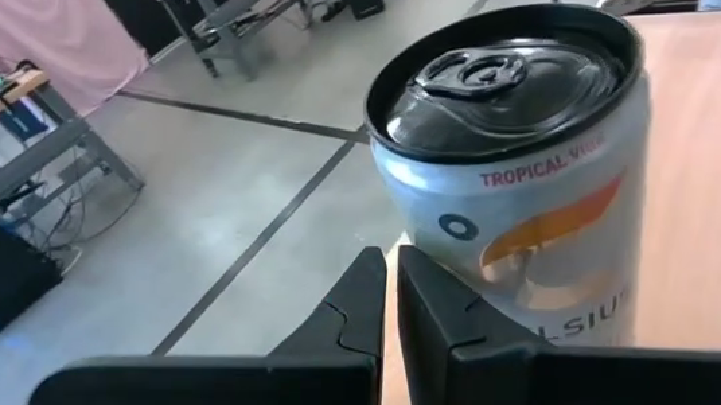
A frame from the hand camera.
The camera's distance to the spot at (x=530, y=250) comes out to 0.1 m.
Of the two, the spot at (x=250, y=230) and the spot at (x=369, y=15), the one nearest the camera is the spot at (x=250, y=230).
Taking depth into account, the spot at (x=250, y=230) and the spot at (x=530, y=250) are 2.0 m apart.
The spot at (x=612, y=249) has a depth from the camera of 0.1 m.
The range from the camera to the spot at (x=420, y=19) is 2.9 m.
